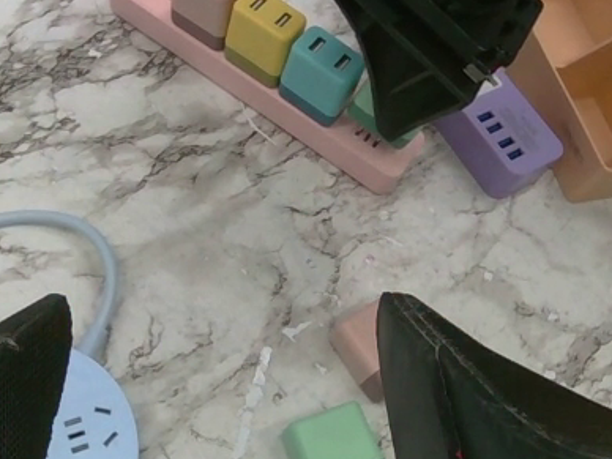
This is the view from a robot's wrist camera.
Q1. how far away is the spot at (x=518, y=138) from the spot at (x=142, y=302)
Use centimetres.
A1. roughly 25.8 centimetres

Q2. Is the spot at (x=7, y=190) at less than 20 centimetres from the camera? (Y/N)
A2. N

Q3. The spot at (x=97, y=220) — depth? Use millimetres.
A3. roughly 390 millimetres

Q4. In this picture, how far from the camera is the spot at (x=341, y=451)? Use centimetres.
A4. roughly 33.8 centimetres

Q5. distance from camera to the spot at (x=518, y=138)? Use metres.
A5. roughly 0.449 metres

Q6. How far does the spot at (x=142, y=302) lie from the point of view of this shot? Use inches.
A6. roughly 14.7 inches

